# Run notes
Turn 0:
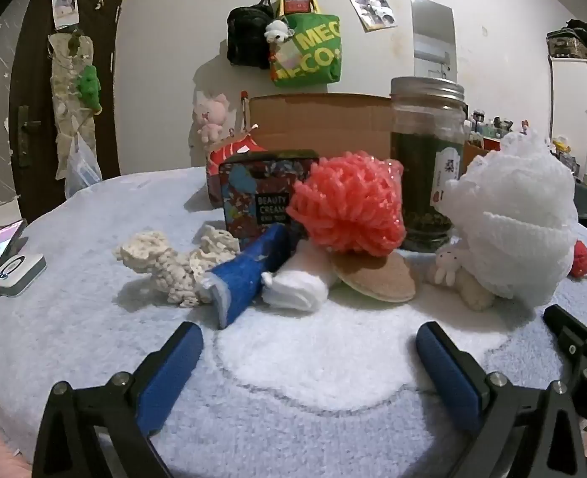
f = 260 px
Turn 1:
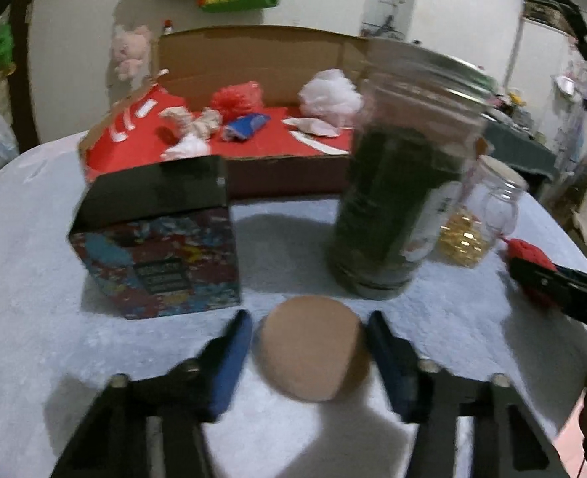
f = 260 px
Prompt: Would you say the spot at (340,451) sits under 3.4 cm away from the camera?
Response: No

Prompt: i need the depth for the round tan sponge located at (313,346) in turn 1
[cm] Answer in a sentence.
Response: The image puts the round tan sponge located at (313,346) in turn 1 at a depth of 10.2 cm.

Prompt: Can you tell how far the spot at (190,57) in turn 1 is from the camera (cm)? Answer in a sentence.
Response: The spot at (190,57) in turn 1 is at a depth of 28.8 cm.

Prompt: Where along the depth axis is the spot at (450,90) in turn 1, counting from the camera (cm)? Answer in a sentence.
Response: The camera's distance to the spot at (450,90) in turn 1 comes out to 6.3 cm.

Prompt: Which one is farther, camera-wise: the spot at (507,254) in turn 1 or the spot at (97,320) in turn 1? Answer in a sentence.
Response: Of the spot at (507,254) in turn 1 and the spot at (97,320) in turn 1, the camera is farther from the spot at (507,254) in turn 1.

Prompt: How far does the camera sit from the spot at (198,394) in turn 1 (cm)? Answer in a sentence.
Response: The spot at (198,394) in turn 1 sits 6.3 cm from the camera.

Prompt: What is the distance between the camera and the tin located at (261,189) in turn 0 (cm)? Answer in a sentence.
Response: The image puts the tin located at (261,189) in turn 0 at a depth of 16.6 cm.

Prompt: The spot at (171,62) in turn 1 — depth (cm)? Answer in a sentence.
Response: The z-distance from the camera to the spot at (171,62) in turn 1 is 28.5 cm.

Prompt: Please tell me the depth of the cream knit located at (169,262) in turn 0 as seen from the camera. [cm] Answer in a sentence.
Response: Looking through the camera, the cream knit located at (169,262) in turn 0 is about 12.0 cm away.

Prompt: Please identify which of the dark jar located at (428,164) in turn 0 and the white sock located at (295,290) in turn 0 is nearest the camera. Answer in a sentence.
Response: Depth-wise, of the dark jar located at (428,164) in turn 0 and the white sock located at (295,290) in turn 0, the nearer is the white sock.

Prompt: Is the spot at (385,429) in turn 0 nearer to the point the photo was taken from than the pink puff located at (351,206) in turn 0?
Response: Yes

